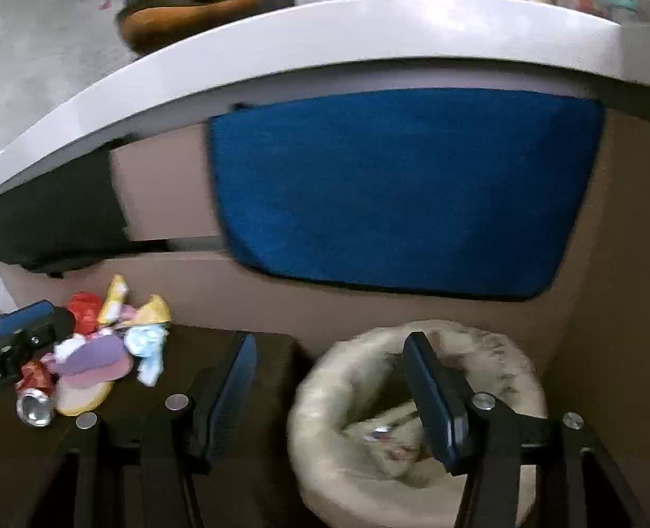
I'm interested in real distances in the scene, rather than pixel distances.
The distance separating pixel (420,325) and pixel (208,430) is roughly 12.2 in.
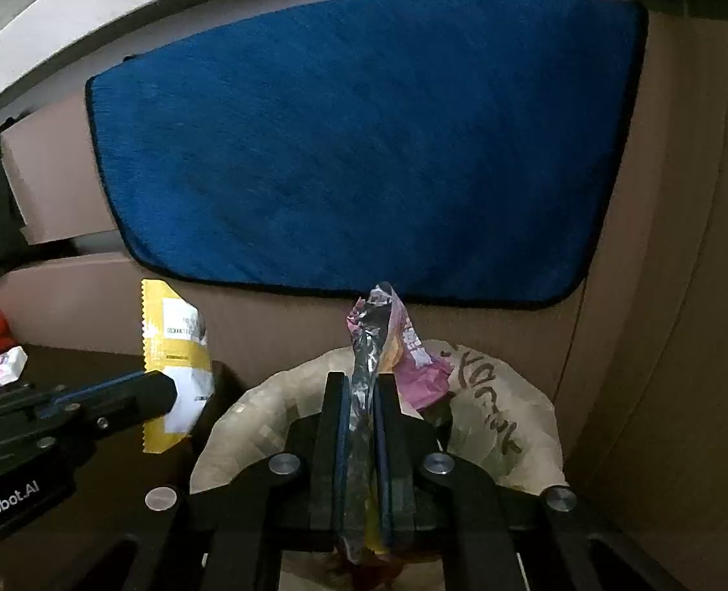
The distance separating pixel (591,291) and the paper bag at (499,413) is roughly 4.7 in.
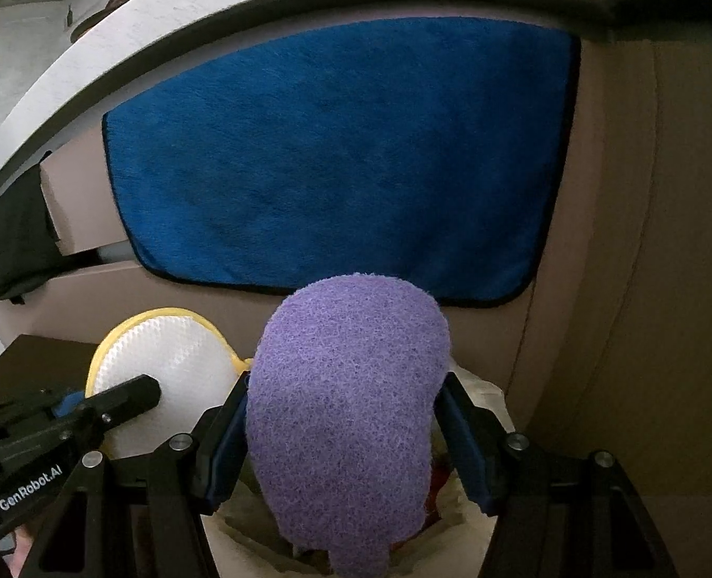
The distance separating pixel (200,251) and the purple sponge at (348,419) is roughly 8.8 in.
